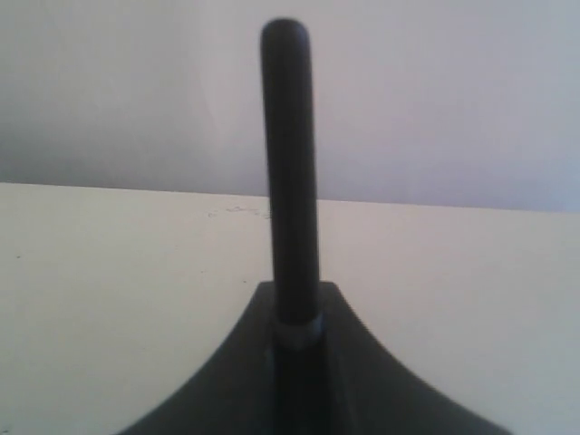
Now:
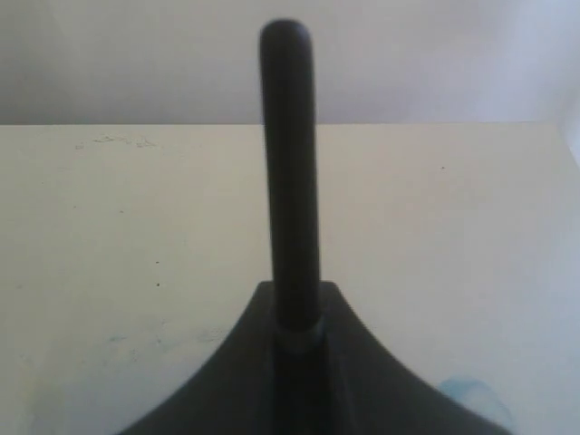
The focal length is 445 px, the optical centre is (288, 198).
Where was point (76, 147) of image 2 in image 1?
[208, 214]
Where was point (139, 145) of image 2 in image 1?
[264, 215]
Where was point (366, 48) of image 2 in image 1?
[506, 128]
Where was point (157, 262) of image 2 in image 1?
hidden
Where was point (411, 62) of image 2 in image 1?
[560, 145]
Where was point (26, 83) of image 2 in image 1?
[172, 154]
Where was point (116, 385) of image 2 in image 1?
out of view
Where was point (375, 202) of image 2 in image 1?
[521, 299]
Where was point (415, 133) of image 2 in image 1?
[568, 222]
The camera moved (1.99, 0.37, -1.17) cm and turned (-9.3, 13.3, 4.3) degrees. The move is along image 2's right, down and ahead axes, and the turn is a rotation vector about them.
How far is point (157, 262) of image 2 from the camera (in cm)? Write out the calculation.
Same point in image 1: hidden, so can't triangulate
Estimated depth ~ 39.0 cm
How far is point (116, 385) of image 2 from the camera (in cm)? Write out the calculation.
Same point in image 1: out of view, so can't triangulate
Estimated depth ~ 31.9 cm
